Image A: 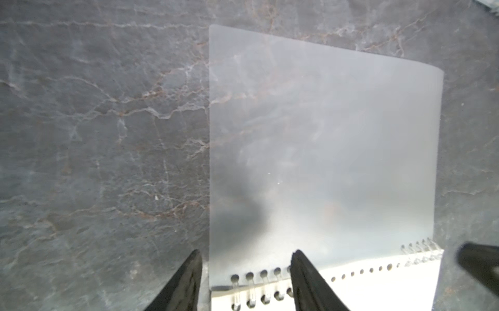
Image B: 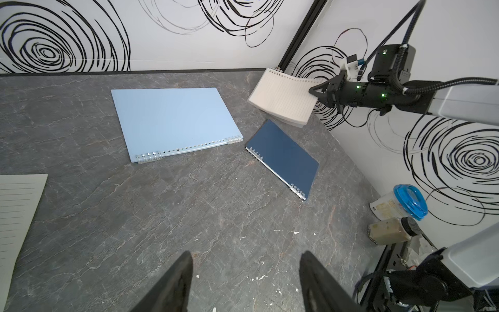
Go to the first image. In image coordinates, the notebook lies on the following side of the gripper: right.
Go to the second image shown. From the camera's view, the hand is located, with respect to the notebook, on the right.
